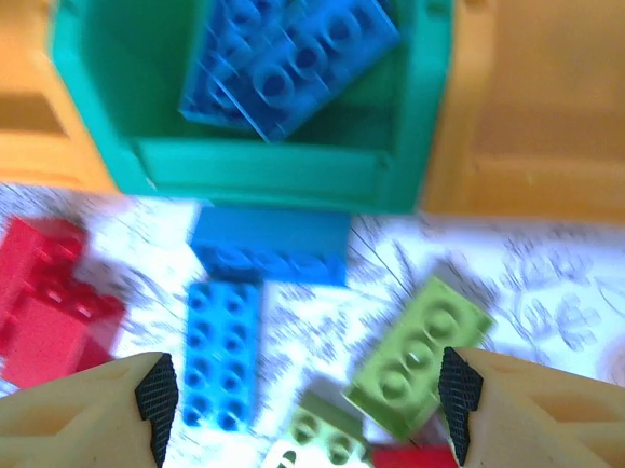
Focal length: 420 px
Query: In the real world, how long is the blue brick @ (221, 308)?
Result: 6.0 cm
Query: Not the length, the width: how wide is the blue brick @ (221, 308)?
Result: 3.1 cm
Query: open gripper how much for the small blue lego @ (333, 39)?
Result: 3.3 cm
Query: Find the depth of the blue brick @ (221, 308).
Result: 17.9 cm
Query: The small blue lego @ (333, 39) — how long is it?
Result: 6.3 cm
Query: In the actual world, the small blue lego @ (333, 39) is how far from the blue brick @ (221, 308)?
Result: 11.7 cm
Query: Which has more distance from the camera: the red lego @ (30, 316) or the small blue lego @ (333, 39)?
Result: the red lego
